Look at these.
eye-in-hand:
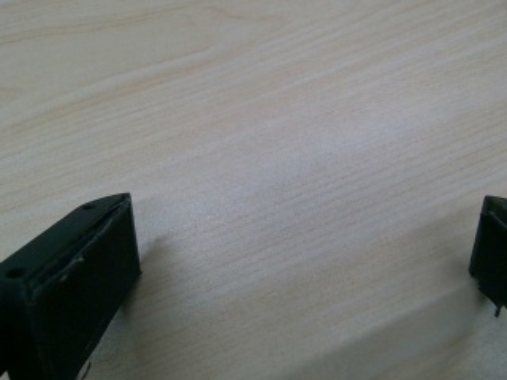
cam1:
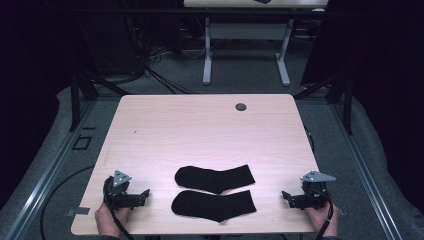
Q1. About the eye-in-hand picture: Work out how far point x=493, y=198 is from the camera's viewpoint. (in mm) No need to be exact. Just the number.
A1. 78

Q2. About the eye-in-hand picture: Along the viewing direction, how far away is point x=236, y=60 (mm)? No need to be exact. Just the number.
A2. 135

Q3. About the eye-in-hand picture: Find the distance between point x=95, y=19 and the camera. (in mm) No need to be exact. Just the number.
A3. 150

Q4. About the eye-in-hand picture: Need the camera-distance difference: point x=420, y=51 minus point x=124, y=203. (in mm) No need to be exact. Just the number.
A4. 48

